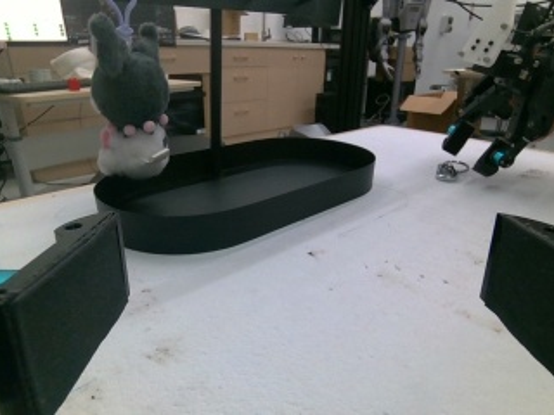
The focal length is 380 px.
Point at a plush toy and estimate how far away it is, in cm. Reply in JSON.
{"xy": [130, 90], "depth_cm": 28.6}
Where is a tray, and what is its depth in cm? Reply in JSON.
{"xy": [232, 192], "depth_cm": 37.7}
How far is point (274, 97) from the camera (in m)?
3.32
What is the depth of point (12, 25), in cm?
140.4
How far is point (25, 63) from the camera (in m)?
1.77
